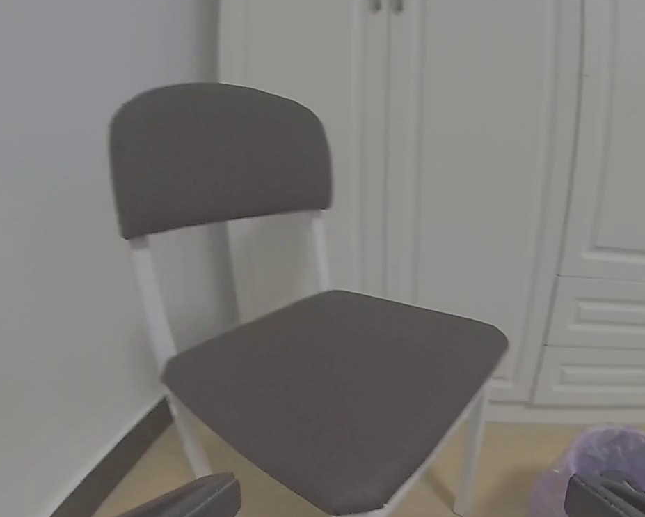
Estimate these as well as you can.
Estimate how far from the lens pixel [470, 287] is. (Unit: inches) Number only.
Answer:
30.1
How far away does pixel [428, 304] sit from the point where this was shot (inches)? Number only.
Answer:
31.8
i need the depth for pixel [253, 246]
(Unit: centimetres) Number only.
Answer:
89.8
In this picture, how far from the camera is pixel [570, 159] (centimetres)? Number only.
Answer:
62.4
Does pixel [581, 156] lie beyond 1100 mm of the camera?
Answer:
nope
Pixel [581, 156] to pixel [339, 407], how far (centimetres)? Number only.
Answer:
68.4
